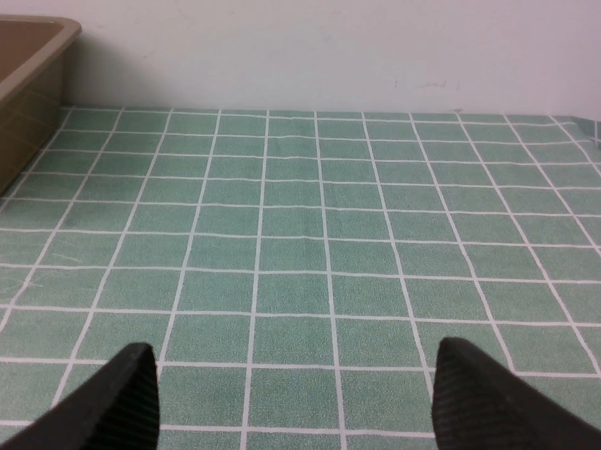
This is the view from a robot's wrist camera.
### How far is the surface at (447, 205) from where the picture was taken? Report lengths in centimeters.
Around 44.8 centimeters.

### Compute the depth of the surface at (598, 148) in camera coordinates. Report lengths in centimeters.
53.3 centimeters from the camera.

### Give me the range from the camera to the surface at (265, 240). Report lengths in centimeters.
40.1 centimeters, roughly.

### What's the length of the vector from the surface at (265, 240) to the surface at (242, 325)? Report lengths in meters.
Around 0.085 meters, point to point.

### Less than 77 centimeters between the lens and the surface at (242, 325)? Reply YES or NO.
YES.

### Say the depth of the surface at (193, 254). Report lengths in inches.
About 15.1 inches.

